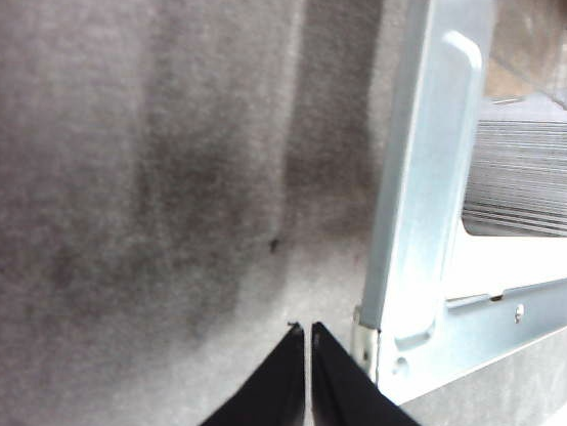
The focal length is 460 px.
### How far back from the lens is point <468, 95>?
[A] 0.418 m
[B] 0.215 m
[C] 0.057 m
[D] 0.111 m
[D]

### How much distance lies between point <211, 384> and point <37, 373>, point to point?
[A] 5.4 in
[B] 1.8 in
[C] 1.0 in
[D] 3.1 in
[B]

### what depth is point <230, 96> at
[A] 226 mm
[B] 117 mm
[B]

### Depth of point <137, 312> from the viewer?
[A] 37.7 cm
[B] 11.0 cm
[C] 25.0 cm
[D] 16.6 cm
[B]

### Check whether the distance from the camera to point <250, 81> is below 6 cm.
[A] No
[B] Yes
[A]

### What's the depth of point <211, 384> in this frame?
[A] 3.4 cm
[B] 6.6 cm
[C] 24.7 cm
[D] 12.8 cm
[D]

